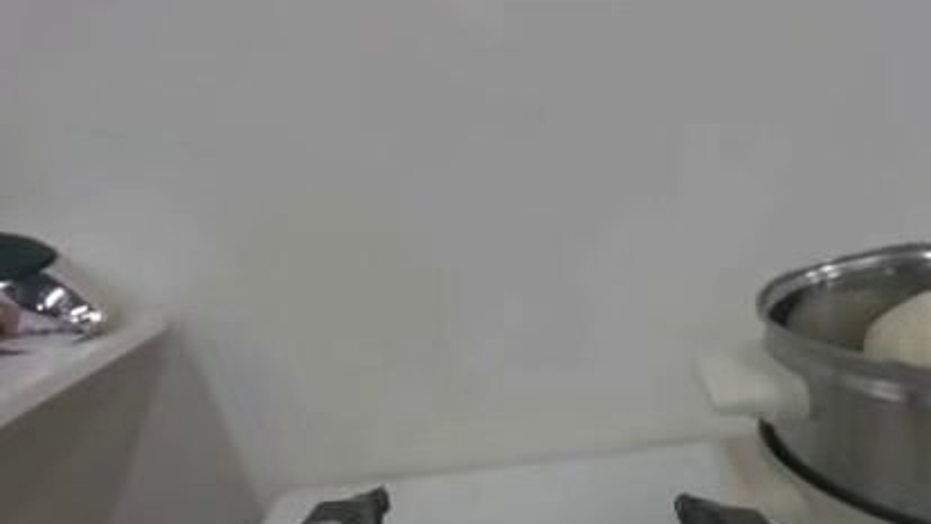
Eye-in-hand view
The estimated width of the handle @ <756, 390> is 1.6 inches.
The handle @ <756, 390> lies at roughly 14.1 inches from the camera.
